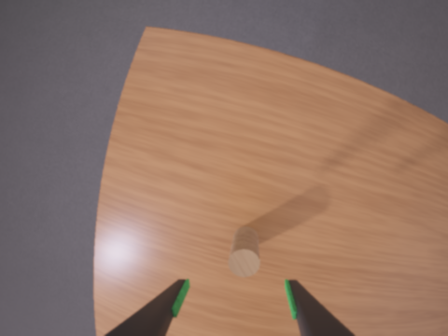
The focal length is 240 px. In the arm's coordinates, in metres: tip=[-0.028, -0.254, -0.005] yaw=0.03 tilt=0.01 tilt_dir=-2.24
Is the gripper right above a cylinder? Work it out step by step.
Cylinder: at (244, 252)
Where the gripper would land: (239, 262)
Offset right in the picture ≈ 0.004 m
Offset up in the picture ≈ 0.008 m
Picture right, in the arm's axes = (cos(yaw), sin(yaw)) = (cos(0.03), sin(0.03)) = (1.000, 0.030)
Picture up, in the arm's axes = (-sin(yaw), cos(yaw)) = (-0.030, 1.000)
Move = offset right × picture right + offset up × picture up = 0.004 × (1.000, 0.030) + 0.008 × (-0.030, 1.000) = (0.004, 0.008) m
Goal = tip + move = (-0.028, -0.254) + (0.004, 0.008) = (-0.024, -0.246) m
Length of the move = √(0.004² + 0.008²) = 0.009 m
Lined up (within 0.02 m)? 0.009 < 0.02, so yes
